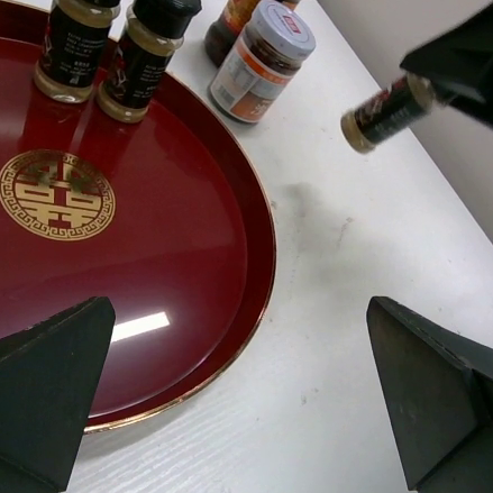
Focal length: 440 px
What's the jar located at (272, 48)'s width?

2.2 inches

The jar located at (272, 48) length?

4.2 inches

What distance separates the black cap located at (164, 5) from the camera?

10.4 inches

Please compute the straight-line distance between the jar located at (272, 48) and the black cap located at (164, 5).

4.8 inches

